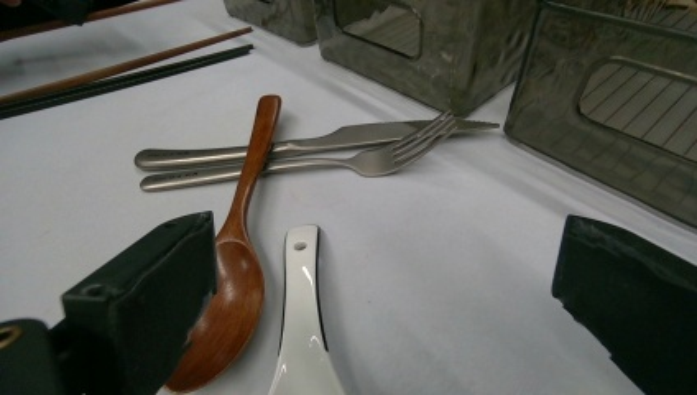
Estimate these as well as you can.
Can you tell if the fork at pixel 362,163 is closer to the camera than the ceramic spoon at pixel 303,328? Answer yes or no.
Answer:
No.
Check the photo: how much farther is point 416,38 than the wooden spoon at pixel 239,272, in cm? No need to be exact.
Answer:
8
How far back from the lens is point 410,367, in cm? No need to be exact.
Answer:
13
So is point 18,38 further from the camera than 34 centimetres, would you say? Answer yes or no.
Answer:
Yes.
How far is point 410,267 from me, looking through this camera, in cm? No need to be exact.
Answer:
16
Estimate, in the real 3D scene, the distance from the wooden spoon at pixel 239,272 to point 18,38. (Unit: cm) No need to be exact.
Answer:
50
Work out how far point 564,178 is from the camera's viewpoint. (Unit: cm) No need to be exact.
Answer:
19
